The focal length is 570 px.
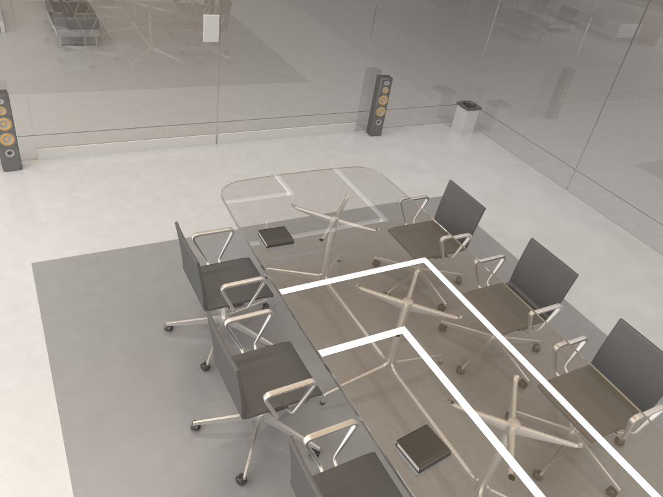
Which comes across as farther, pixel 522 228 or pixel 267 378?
pixel 522 228

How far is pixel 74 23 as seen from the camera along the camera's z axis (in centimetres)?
482

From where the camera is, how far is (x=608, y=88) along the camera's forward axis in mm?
5751

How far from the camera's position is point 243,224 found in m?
3.68

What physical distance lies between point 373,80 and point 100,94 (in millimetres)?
2971

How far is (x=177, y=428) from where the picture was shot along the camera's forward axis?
3.23 m

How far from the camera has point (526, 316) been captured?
3.34 metres

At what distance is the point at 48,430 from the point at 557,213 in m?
4.97

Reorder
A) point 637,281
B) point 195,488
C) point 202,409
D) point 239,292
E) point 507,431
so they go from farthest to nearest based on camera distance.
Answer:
1. point 637,281
2. point 239,292
3. point 202,409
4. point 195,488
5. point 507,431

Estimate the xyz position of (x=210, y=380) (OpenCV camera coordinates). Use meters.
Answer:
(-0.75, 0.81, 3.54)

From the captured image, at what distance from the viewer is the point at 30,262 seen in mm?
4181

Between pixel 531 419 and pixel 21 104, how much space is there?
15.7 feet

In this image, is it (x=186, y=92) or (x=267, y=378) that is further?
(x=186, y=92)

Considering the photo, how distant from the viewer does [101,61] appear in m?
5.09

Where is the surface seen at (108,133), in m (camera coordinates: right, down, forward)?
(-2.14, -1.10, 5.50)

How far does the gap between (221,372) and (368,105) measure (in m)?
4.57

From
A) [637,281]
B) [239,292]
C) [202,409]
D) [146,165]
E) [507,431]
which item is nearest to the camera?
[507,431]

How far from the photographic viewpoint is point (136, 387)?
11.2 feet

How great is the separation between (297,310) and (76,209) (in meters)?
2.66

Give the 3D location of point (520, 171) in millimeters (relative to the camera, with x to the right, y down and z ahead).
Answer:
(2186, -886, 6628)

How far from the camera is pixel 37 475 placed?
9.52 feet

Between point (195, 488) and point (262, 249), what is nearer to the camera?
point (195, 488)

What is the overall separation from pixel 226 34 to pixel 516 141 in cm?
362
